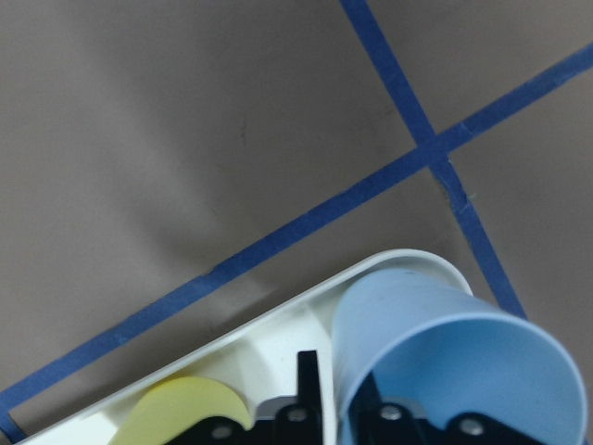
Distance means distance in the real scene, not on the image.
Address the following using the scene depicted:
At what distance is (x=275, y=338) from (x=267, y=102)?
0.359 ft

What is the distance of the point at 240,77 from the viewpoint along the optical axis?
185mm

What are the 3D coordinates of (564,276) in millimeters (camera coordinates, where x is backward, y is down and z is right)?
(-215, 26, 133)

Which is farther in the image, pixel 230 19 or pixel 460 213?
pixel 460 213

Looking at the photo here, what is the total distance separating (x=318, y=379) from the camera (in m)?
0.136

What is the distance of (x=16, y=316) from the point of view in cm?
19.6

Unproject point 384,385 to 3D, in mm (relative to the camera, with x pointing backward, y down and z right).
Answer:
(-198, 74, 39)

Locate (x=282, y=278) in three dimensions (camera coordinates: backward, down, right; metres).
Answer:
(-0.203, 0.026, -0.008)

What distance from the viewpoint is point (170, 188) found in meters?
0.191

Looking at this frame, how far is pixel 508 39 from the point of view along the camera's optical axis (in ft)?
0.628

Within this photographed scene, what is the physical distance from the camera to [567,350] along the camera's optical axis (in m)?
0.224

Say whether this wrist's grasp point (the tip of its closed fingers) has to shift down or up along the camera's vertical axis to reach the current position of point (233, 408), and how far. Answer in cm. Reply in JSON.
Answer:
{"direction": "down", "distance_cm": 2.4}

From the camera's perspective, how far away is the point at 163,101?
184 mm

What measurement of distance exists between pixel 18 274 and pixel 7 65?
0.090 metres

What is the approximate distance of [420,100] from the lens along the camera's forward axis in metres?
0.193

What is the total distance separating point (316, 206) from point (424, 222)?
5.2 cm

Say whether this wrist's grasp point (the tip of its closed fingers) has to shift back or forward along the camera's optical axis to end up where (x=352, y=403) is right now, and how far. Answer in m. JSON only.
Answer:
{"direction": "back", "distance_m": 0.030}

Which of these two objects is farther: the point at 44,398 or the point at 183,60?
the point at 44,398

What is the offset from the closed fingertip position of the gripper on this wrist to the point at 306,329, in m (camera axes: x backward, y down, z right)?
(-0.045, -0.007, -0.009)

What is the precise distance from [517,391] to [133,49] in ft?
0.662

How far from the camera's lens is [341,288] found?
0.203m

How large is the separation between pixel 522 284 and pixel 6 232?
24.3cm

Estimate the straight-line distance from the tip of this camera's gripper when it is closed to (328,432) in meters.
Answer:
0.073

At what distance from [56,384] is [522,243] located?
23.4 cm
